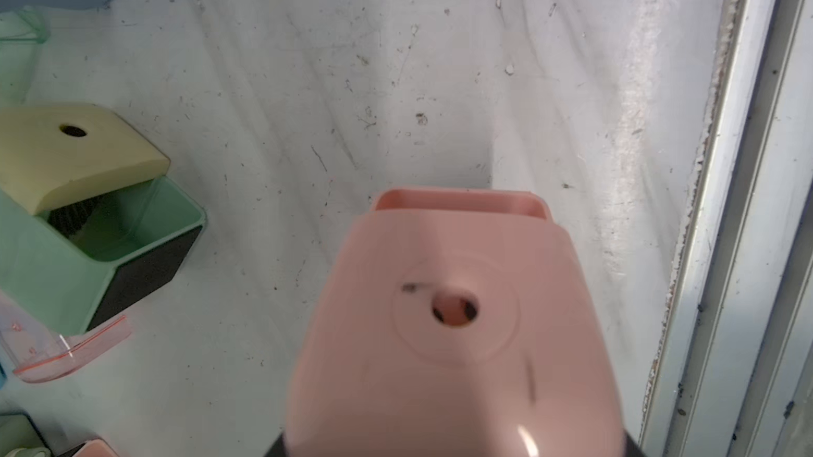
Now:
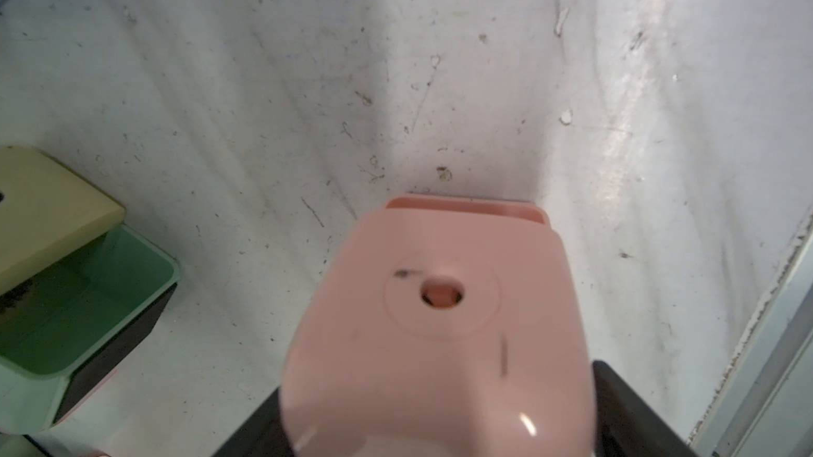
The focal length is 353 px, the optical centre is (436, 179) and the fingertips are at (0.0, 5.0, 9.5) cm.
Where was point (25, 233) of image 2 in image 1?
[100, 159]
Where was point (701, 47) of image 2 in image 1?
[597, 12]
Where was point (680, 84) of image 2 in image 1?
[587, 39]
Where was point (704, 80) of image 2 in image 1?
[604, 36]
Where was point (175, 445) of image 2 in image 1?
[172, 421]
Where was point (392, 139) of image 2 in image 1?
[382, 92]
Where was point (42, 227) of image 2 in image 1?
[111, 158]
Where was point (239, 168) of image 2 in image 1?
[265, 121]
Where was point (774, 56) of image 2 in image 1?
[649, 16]
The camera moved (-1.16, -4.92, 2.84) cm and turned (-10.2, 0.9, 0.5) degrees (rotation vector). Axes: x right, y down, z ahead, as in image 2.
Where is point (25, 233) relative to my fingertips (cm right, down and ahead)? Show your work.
Match in image 1: (100, 159)
Lens distortion: small
Corrected for the turn = (100, 159) rotated by (10.2, -0.9, -0.5) degrees = (80, 97)
Disparity in y = 97 - 233 = -136 px
Pixels from centre = 97 - 179 = -82 px
Depth = (focal length × move down - pixels from centre × move ahead) / disparity = (353 × (-4.92) - (-82) × 2.84) / (-136) = (-1736.76 - (-232.88)) / (-136) = -1503.88 / (-136) = 11.1 cm
Right of the camera = (x - centre x) × depth / focal length = (25 - 436) × 11.1 / 353 = -12.9 cm
Down from the camera = (y - centre y) × depth / focal length = (233 - 179) × 11.1 / 353 = 1.7 cm
Offset = (right, down, depth) - fingertips = (-12.9, 1.7, 11.1) - (0.0, 5.0, 9.5) = (-12.9, -3.3, 1.6) cm
Between the fingers? no
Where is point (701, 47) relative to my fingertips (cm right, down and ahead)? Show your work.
Match in image 1: (597, 12)
Lens distortion: small
Corrected for the turn = (597, 12) rotated by (10.2, -0.9, -0.5) degrees = (606, -73)
Disparity in y = -73 - 47 = -120 px
Pixels from centre = -73 - 179 = -252 px
Depth = (focal length × move down - pixels from centre × move ahead) / disparity = (353 × (-4.92) - (-252) × 2.84) / (-120) = (-1736.76 - (-715.68)) / (-120) = -1021.08 / (-120) = 8.5 cm
Right of the camera ≈ 6.4 cm
Down from the camera ≈ -3.0 cm
Offset = (right, down, depth) - fingertips = (6.4, -3.0, 8.5) - (0.0, 5.0, 9.5) = (6.4, -8.0, -1.0) cm
Between the fingers? no
